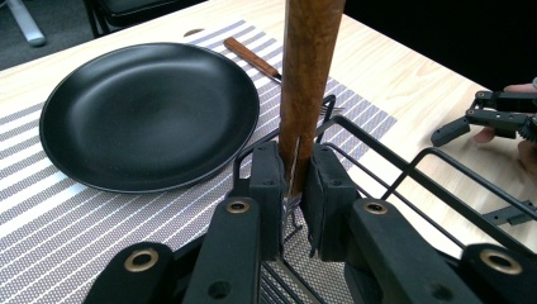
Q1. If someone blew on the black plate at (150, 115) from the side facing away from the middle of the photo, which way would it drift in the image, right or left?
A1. Right.

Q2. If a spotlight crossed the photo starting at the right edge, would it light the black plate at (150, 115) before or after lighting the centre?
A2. After.

